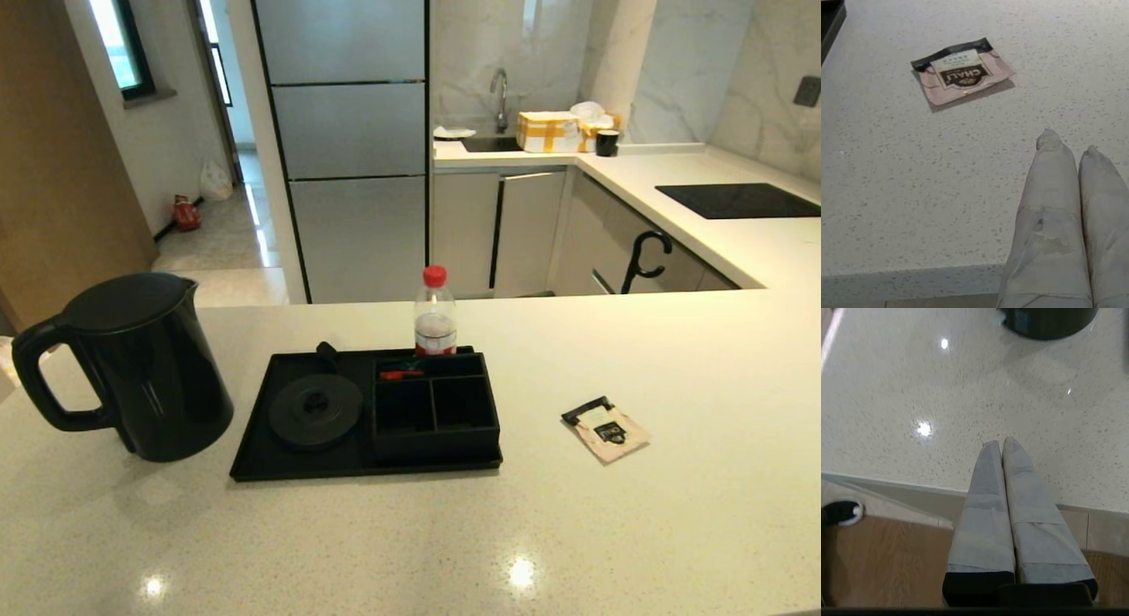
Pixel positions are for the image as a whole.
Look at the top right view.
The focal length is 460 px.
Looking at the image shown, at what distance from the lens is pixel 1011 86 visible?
1.578ft

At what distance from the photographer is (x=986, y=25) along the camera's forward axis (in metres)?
0.585

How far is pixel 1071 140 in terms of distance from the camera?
0.406m

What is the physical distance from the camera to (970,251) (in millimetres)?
337

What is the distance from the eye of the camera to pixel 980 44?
21.28 inches

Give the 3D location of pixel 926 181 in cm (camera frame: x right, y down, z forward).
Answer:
(-3.9, 2.3, 39.9)

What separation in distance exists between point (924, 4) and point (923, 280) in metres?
0.425

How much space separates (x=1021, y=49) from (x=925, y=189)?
22.2 centimetres

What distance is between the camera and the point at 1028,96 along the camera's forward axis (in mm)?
464

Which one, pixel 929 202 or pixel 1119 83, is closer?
pixel 929 202

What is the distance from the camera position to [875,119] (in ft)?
1.559

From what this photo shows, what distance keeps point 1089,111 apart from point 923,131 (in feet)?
0.511

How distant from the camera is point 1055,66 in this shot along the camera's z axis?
496 mm

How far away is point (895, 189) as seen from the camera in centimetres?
39.6

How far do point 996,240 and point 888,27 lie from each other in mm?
371

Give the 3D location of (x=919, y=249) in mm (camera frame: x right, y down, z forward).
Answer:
(-40, 71, 347)

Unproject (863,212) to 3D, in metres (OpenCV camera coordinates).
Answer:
(-0.088, 0.047, 0.384)

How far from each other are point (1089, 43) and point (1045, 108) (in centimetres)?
12.4

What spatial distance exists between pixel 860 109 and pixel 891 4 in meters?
0.236
